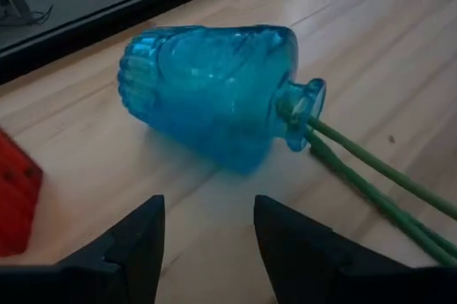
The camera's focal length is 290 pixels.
To grab the green stem seen at (443, 205), should the gripper head right or left in the camera's view?
Answer: right
Rotate this image 180 degrees: would the blue vase seen at (206, 86) then appear higher than the green stem seen at (443, 205)?
Answer: no
Looking at a see-through print of this image from the printed side, is the green stem seen at (443, 205) to the right or left of the blue vase seen at (206, 86)?
Answer: right
After applying np.flipud to the image, which would appear lower, the blue vase seen at (206, 86) or the green stem seen at (443, 205)?
Answer: the blue vase
